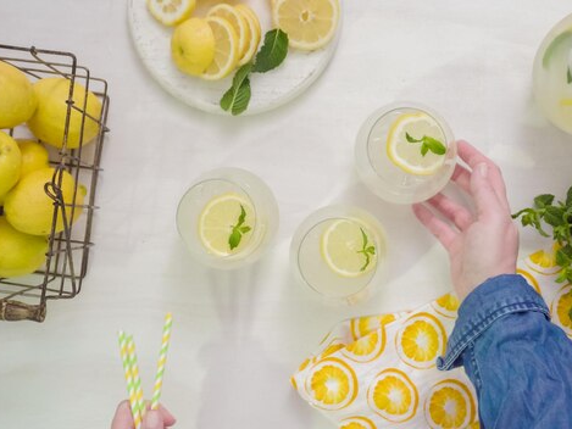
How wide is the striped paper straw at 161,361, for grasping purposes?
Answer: 0.007 m
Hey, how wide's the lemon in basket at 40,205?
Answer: 0.056 m
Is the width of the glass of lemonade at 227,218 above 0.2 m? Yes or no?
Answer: No
